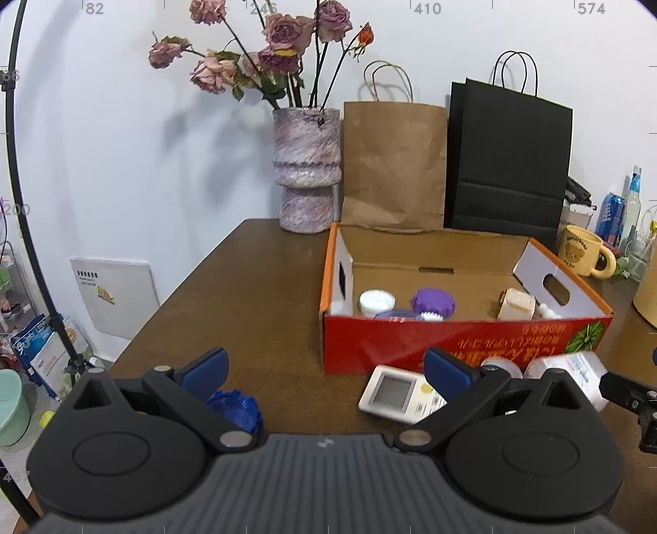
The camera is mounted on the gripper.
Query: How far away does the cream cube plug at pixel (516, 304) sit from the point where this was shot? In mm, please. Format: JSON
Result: {"value_mm": 317}
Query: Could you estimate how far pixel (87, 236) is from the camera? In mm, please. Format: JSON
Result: {"value_mm": 786}
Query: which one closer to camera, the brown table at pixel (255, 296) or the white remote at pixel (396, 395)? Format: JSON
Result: {"value": "white remote"}
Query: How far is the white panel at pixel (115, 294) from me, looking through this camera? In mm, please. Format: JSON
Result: {"value_mm": 866}
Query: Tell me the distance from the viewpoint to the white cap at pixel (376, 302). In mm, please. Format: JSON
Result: {"value_mm": 351}
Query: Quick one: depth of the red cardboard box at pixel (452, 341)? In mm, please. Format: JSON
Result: {"value_mm": 242}
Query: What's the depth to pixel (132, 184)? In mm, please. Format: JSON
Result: {"value_mm": 692}
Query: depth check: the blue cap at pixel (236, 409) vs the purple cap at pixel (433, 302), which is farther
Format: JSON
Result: {"value": "purple cap"}
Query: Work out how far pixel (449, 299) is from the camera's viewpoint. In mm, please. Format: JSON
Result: {"value_mm": 355}
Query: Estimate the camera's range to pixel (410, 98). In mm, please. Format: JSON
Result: {"value_mm": 539}
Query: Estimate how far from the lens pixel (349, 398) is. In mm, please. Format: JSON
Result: {"value_mm": 249}
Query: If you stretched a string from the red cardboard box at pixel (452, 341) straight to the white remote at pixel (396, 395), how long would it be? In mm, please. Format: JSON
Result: {"value_mm": 65}
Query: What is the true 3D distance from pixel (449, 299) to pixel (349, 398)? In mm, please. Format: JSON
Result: {"value_mm": 185}
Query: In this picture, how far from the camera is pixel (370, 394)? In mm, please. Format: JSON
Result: {"value_mm": 237}
